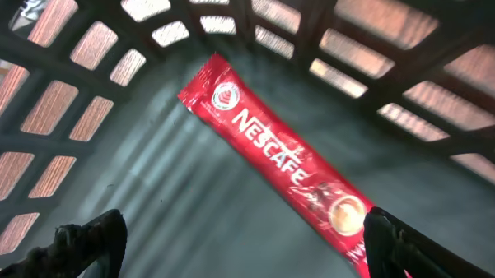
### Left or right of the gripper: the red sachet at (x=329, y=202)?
Right

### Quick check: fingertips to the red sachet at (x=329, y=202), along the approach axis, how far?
3.1 cm

